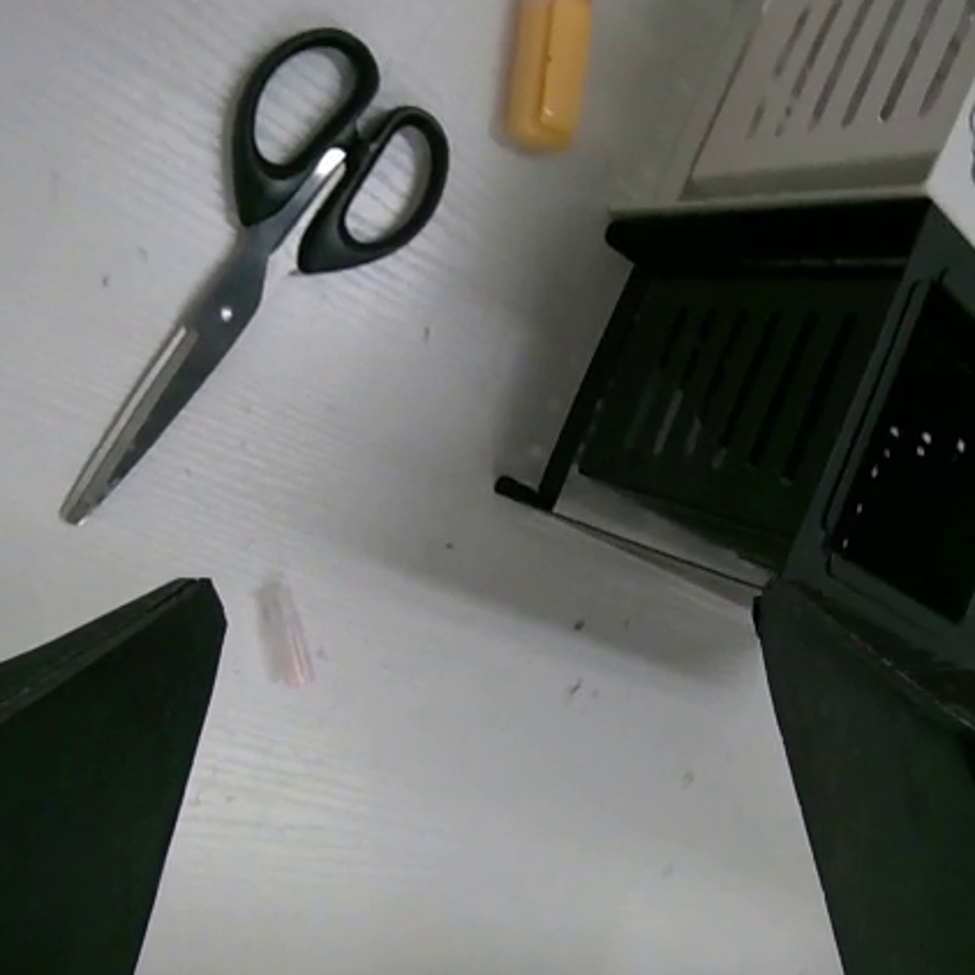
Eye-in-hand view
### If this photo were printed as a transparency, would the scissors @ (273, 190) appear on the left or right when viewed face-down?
right

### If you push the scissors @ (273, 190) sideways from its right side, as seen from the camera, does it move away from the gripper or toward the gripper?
away from the gripper

